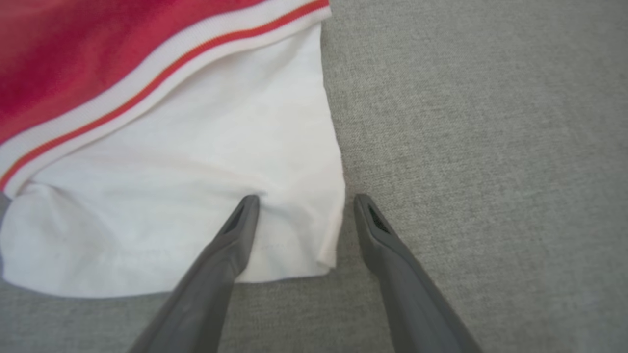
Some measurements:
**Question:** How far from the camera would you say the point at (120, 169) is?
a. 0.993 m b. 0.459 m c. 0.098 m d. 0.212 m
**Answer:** c. 0.098 m

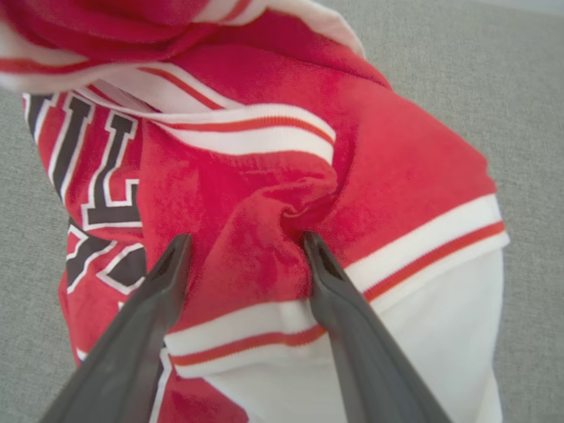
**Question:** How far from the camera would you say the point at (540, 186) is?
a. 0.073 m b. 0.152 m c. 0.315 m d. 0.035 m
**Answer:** b. 0.152 m

